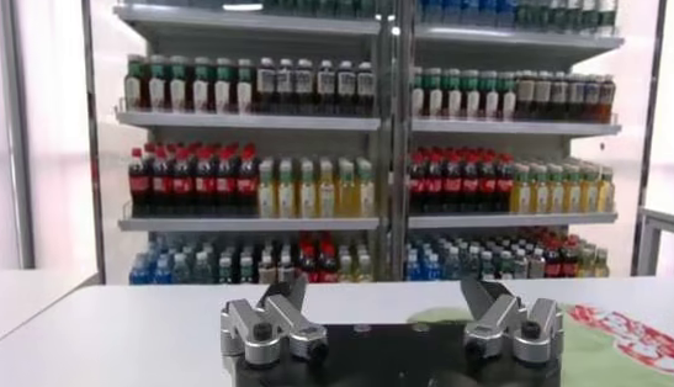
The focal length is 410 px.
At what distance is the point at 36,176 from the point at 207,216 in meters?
1.221

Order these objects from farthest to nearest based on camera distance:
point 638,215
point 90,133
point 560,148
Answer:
1. point 560,148
2. point 638,215
3. point 90,133

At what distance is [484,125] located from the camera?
58.27 inches

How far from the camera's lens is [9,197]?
1968 mm

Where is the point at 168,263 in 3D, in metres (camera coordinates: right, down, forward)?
(-0.589, 0.243, 1.457)

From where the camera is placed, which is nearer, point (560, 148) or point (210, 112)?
point (210, 112)

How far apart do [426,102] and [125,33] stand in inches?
43.76

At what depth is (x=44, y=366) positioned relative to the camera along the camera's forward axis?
432 mm

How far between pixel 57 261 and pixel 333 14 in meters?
1.856

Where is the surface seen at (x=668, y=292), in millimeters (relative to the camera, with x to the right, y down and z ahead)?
(554, 166, 645)

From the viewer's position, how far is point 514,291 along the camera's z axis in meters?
0.636

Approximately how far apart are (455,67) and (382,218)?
0.770m

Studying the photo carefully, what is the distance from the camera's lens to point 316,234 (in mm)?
1639

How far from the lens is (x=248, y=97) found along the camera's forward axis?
56.09 inches

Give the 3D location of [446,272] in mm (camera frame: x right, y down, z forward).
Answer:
(422, 304, 1540)

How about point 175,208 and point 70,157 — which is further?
point 70,157

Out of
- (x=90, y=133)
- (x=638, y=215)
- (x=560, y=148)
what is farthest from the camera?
(x=560, y=148)

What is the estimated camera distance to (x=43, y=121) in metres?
2.033

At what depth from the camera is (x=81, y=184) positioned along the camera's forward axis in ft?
6.921

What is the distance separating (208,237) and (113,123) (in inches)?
21.27

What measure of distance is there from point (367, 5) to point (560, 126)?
2.795 feet

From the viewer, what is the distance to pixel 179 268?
1440 millimetres

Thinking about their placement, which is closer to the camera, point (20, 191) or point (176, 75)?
point (176, 75)
